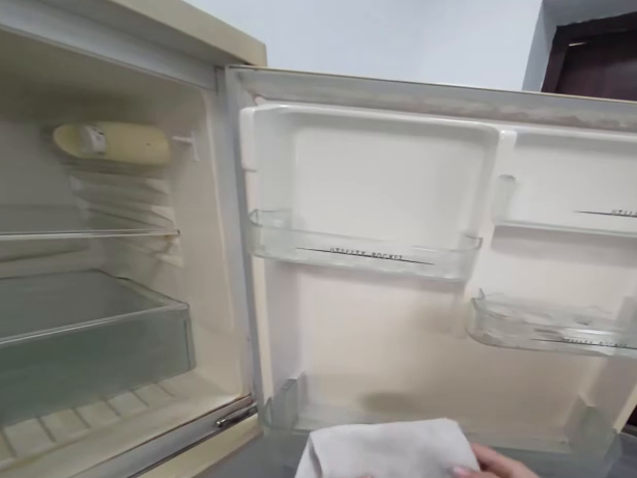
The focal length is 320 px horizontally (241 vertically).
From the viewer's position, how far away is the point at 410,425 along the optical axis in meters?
0.234

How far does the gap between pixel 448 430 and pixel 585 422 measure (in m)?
0.246

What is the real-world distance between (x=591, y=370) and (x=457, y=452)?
25.2 centimetres

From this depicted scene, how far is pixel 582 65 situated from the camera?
3.543 feet

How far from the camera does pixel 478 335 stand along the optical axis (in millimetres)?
260

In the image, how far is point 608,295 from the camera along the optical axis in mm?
280

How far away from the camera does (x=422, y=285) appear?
352 mm

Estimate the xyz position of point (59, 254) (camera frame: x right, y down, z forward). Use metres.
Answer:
(-0.468, 0.054, 0.793)

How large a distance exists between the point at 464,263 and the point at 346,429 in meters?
0.218

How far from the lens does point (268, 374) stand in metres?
0.369

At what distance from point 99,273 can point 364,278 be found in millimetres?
613

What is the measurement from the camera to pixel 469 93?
286 mm

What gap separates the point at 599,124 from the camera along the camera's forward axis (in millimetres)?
253

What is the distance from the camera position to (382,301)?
37.4 centimetres

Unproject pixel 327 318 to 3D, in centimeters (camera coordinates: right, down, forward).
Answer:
(1.0, 13.1, 40.3)

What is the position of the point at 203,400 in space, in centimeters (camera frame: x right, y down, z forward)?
(-17.5, 32.8, 51.7)
